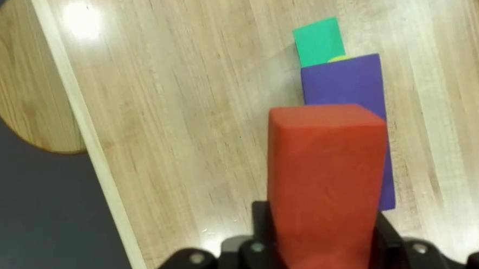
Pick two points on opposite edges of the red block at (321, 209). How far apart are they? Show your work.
Actual size ≈ 3.7 cm
Opposite edges: (271, 209), (377, 211)
Size in the image = √((377 − 271)² + (211 − 209)²) = 106 px
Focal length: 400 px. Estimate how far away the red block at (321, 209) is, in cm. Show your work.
Depth = focal length × actual size / size in the image = 400 × 3.7 / 106 = 14.0 cm
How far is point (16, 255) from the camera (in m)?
1.75
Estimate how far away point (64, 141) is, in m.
0.83
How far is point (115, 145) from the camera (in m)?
0.46
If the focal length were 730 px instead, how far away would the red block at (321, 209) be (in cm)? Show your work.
Depth = focal length × actual size / size in the image = 730 × 3.7 / 106 = 25.5 cm
